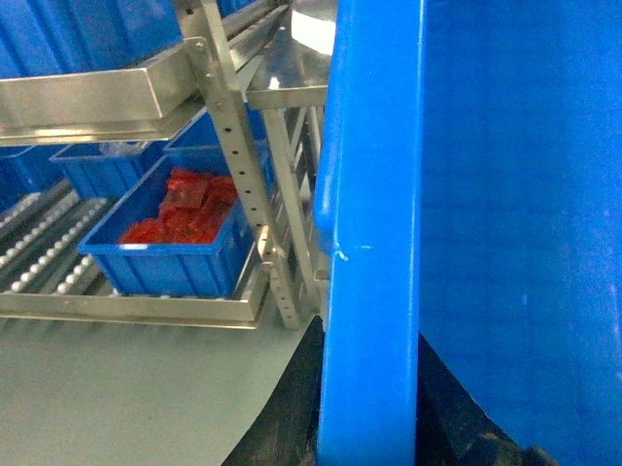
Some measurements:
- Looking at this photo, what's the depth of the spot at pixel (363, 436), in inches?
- 2.4 in
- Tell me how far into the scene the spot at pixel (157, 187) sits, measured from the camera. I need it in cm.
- 121.9 cm
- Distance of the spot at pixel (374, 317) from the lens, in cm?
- 6.6 cm
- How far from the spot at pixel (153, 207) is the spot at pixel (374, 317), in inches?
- 49.0 in
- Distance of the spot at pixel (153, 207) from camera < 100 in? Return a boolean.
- true
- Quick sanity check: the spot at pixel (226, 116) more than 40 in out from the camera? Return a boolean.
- false
